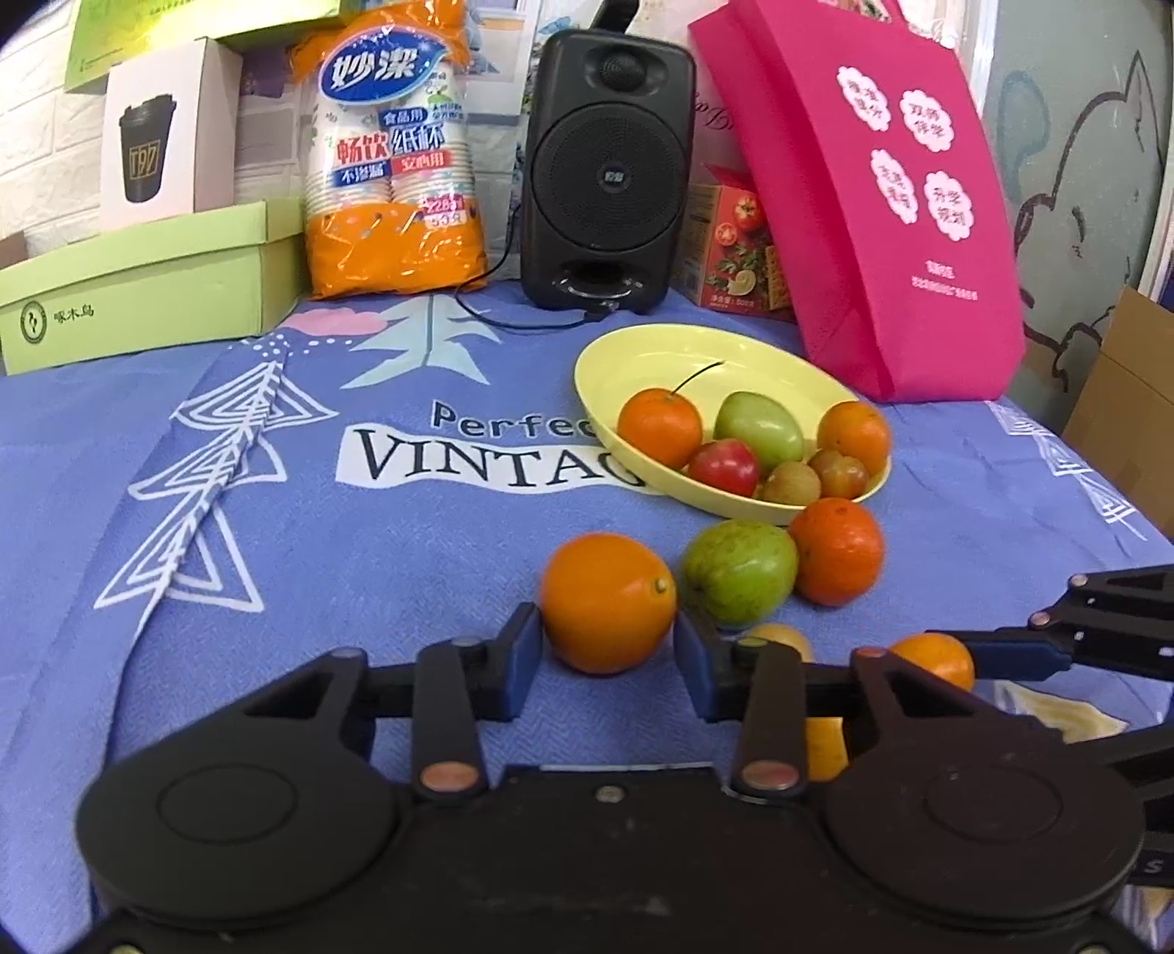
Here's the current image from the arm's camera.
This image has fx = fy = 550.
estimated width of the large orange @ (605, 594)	37 millimetres
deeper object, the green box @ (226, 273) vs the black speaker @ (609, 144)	The black speaker
